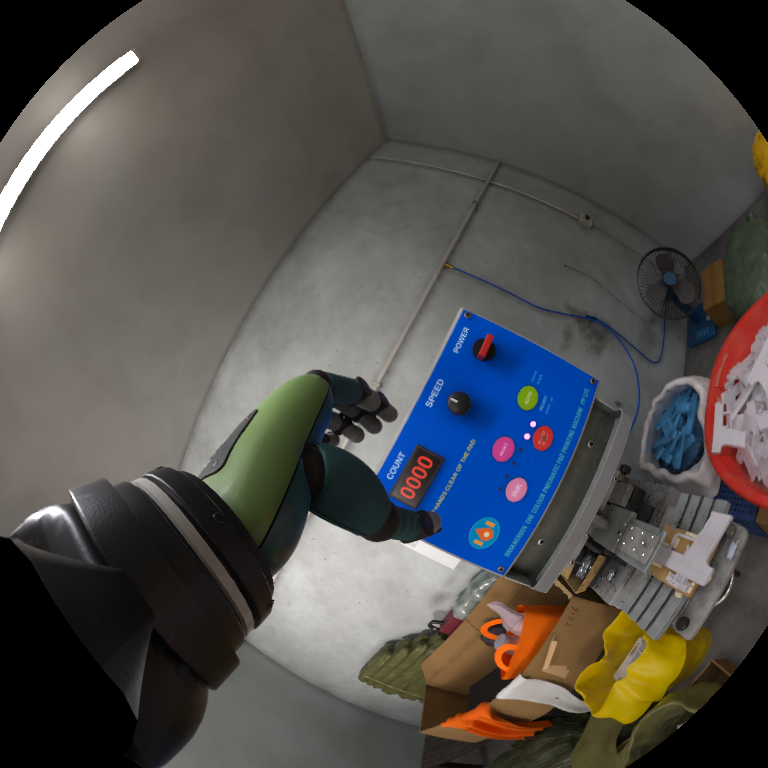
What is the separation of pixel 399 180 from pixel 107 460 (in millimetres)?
2562

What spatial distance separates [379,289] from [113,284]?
1340 mm

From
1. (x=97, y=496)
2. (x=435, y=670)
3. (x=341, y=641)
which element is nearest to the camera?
(x=97, y=496)

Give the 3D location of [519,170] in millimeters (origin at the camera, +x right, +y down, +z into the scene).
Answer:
(1009, -1590, 1420)

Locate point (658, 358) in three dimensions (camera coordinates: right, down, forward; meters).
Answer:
(1.635, -0.152, 1.035)

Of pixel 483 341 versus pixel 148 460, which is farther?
pixel 148 460

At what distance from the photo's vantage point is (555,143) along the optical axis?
1026mm

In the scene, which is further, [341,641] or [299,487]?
[341,641]

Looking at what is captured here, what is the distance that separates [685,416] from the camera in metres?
0.576

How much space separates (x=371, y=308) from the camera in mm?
1410

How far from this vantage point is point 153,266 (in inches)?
33.22

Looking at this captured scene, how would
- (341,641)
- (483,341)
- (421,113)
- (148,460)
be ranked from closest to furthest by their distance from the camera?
(483,341)
(341,641)
(148,460)
(421,113)

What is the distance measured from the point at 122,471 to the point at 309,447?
71.88 inches

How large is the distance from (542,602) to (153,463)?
2235 millimetres

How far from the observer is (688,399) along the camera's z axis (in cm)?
55.2

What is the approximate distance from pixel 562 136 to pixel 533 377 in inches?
74.75

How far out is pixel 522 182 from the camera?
1397mm

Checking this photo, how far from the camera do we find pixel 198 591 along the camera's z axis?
36mm

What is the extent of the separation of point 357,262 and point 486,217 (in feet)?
2.805

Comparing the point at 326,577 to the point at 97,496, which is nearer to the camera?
the point at 97,496

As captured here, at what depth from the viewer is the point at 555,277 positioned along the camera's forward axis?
1.247 meters

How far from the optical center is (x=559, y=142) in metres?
1.000

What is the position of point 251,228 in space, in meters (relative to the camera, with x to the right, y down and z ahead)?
(-0.749, -0.879, 1.246)
